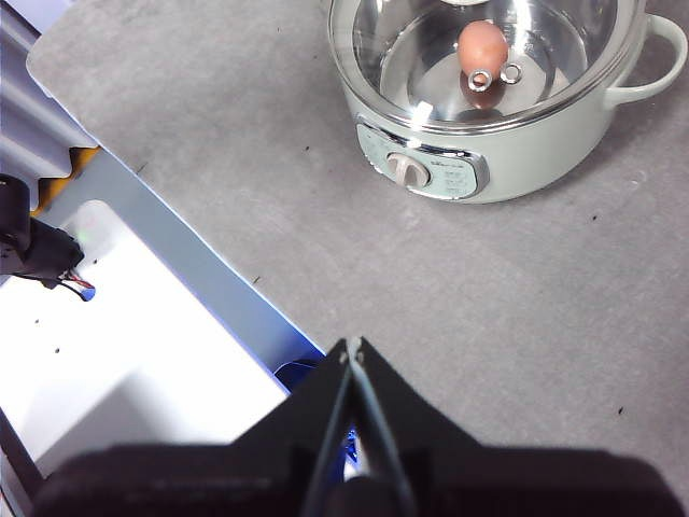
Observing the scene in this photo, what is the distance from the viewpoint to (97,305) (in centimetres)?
53.1

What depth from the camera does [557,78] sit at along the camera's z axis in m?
0.45

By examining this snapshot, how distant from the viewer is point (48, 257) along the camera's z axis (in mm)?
522

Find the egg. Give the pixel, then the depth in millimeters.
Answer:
(481, 44), 418 millimeters

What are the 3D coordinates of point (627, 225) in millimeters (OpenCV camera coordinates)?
(241, -28, 430)

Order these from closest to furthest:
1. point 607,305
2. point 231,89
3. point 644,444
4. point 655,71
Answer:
point 644,444
point 607,305
point 655,71
point 231,89

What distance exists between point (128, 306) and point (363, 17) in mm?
375

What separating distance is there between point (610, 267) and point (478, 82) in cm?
19.9

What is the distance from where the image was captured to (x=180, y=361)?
48.6 cm

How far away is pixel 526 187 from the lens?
0.42 meters

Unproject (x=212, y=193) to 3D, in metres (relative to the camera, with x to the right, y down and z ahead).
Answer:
(-0.160, -0.072, 0.552)

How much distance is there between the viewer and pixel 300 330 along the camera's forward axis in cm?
47.2

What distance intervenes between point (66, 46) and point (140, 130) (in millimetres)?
229

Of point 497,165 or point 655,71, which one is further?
point 655,71

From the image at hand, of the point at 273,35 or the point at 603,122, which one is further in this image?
the point at 273,35

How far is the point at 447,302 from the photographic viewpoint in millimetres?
448

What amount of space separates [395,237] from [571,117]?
0.632 ft

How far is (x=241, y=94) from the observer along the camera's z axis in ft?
1.95
